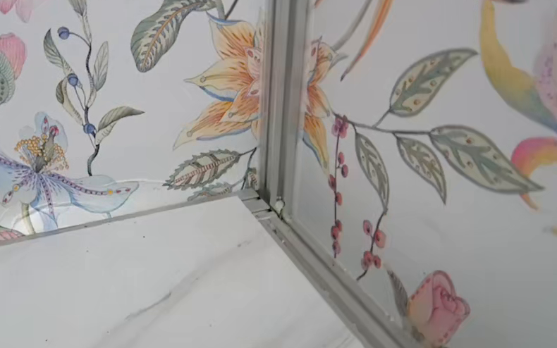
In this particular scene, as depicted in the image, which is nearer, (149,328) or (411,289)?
(149,328)

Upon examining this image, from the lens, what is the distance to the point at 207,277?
0.447 metres

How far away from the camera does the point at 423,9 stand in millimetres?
410

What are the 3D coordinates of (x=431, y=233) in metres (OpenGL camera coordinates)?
(0.118, -0.047, -0.437)

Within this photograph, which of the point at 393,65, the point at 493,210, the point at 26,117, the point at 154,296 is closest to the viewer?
the point at 493,210

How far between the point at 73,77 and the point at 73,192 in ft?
0.438

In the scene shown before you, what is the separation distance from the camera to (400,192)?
18.14 inches

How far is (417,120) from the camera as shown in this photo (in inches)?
16.96

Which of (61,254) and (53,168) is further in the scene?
(53,168)

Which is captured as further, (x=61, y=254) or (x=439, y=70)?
(x=61, y=254)

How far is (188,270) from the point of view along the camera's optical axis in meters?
0.455

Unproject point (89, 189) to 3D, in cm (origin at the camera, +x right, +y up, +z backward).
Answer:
(-23.3, -1.7, -54.6)

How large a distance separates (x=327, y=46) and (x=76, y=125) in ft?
0.932

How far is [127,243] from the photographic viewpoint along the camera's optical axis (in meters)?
0.485

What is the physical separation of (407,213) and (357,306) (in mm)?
91

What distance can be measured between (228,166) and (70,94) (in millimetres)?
220

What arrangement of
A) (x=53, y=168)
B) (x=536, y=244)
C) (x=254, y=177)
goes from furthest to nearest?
(x=254, y=177), (x=53, y=168), (x=536, y=244)

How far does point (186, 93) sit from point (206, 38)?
0.062m

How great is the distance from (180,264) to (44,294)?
0.443 feet

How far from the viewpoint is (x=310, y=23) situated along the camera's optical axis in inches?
21.42

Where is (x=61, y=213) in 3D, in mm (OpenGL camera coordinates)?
(-264, -45, -532)

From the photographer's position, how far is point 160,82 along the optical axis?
53.8 centimetres

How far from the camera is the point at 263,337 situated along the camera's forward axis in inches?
15.41
